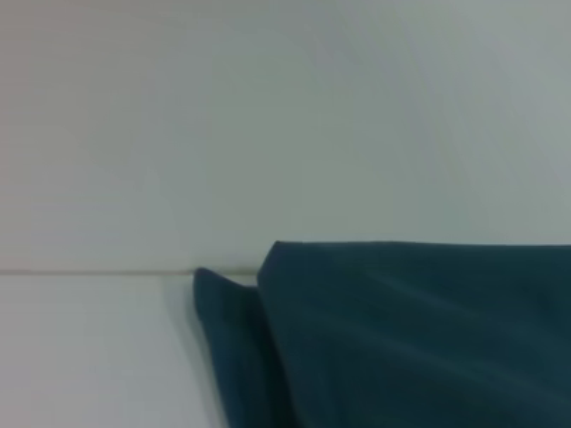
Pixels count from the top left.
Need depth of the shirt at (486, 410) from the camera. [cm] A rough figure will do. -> The camera is 30cm from the shirt at (486, 410).
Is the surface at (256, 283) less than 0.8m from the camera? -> Yep
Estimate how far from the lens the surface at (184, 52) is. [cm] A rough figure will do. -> About 46cm from the camera.
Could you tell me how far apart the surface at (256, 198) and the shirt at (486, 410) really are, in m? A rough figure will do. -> approx 0.14m
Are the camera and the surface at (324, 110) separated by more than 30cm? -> Yep
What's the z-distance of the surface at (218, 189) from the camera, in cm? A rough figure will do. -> Depth: 37cm.
